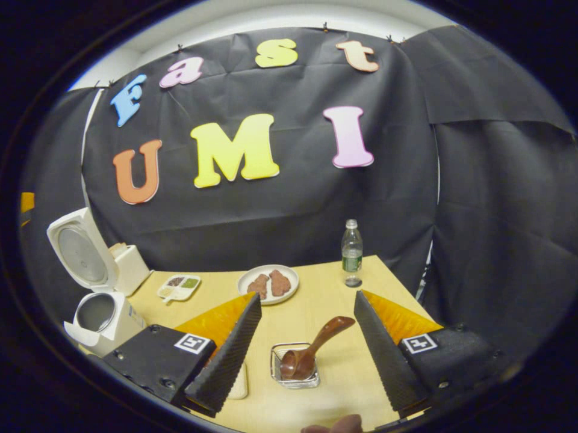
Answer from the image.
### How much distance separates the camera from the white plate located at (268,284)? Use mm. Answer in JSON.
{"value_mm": 603}

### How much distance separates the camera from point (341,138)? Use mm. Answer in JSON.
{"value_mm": 719}

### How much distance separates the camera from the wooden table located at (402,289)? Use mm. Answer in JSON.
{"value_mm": 459}

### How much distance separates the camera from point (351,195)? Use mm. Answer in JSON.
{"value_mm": 770}

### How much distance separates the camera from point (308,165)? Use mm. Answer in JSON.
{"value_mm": 747}

